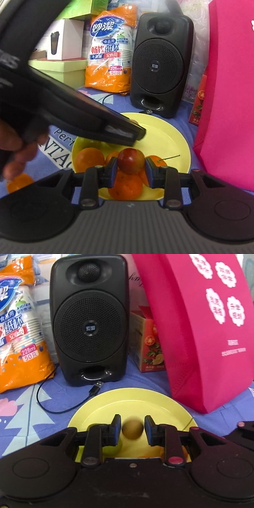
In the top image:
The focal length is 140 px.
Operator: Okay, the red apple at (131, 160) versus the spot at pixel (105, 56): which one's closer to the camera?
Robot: red apple at (131, 160)
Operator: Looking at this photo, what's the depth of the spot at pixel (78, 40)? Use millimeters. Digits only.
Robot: 436
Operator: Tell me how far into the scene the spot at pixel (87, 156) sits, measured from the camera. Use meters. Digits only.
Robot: 0.181
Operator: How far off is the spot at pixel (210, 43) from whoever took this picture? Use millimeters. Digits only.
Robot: 216
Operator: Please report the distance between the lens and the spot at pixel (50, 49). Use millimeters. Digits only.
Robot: 418
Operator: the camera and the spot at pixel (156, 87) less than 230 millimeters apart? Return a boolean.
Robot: False
